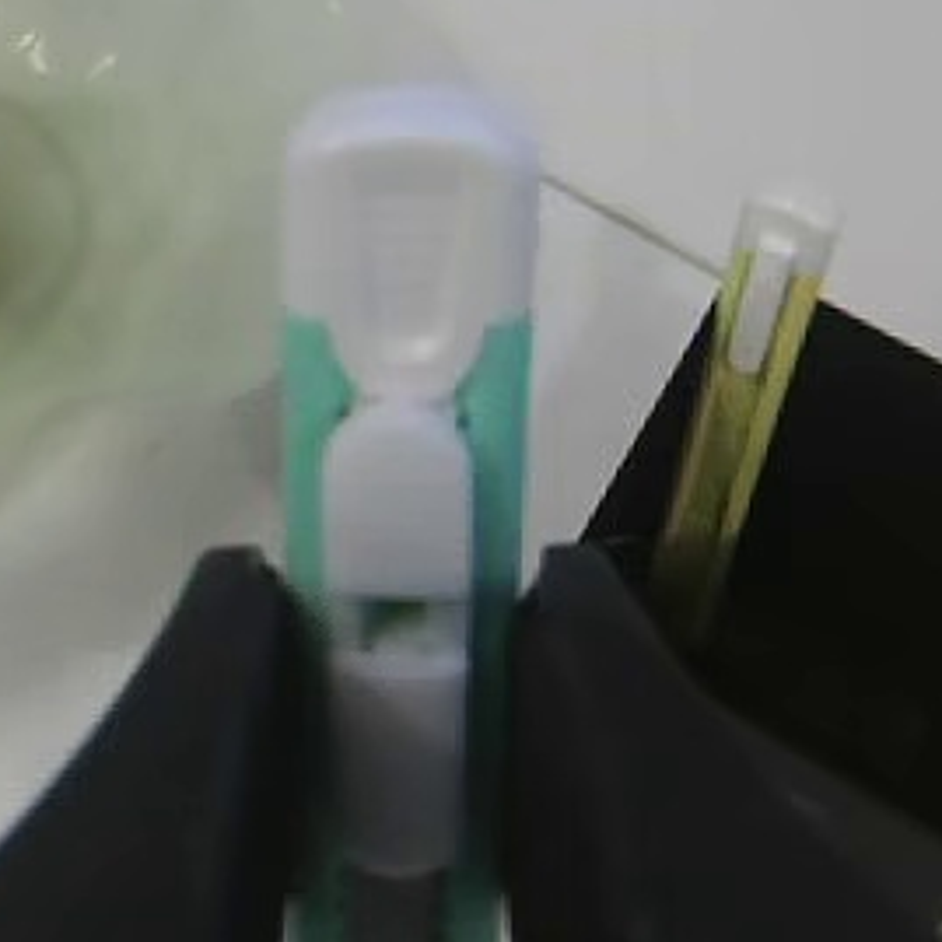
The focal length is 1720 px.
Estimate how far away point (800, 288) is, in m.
0.28
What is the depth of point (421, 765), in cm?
11.0
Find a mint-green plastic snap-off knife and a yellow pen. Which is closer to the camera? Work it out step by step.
Mint-green plastic snap-off knife: at (411, 197), depth ≈ 10.6 cm
Yellow pen: at (786, 243), depth ≈ 26.9 cm
Depths: 10.6 < 26.9
Answer: mint-green plastic snap-off knife
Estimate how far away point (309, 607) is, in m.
0.11
